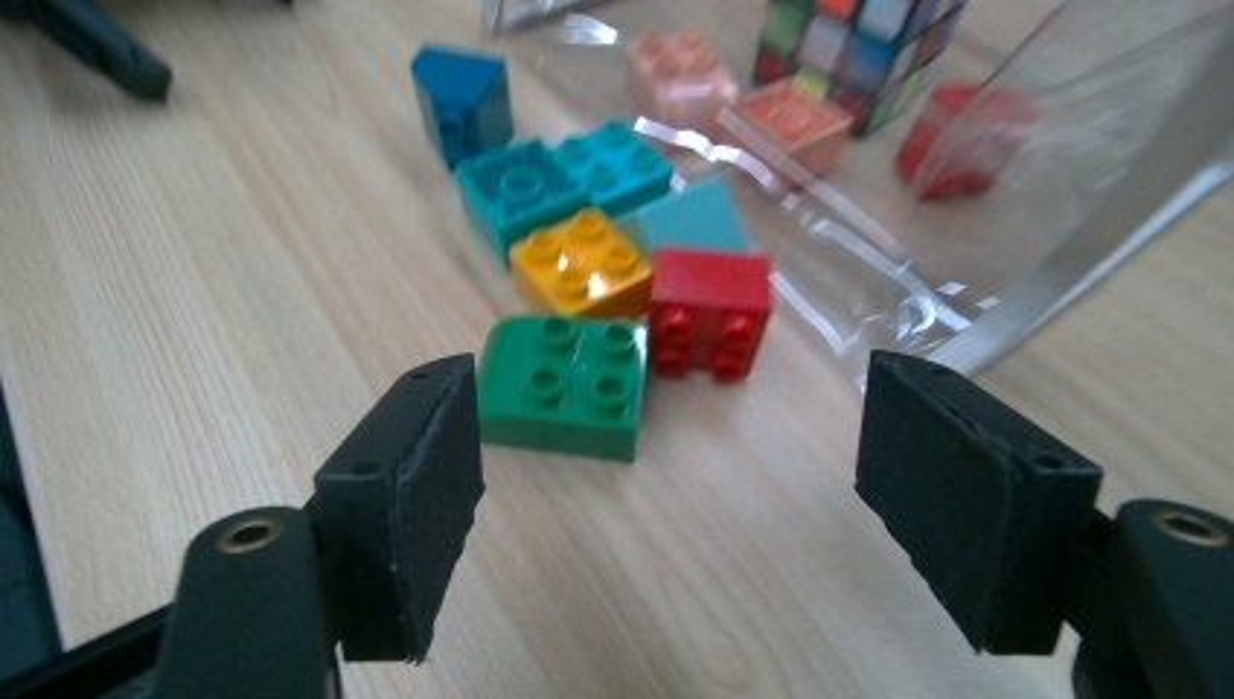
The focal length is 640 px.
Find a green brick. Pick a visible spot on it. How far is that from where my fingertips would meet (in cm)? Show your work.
Where the fingertips would meet: at (665, 387), depth ≈ 11.2 cm
Green brick: at (566, 388), depth ≈ 15.8 cm
Forward = object depth - fingertip depth = 15.8 - 11.2 = 4.6 cm
Right of the fingertips ≈ -2.1 cm
Down from the fingertips ≈ 0.3 cm
Straight-line distance = sqrt(forward^2 + right^2 + down^2) = sqrt(4.6^2 + (-2.1)^2 + 0.3^2) = 5.1 cm
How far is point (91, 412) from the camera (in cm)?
17.3
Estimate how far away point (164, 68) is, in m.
0.238
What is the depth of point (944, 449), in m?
0.079
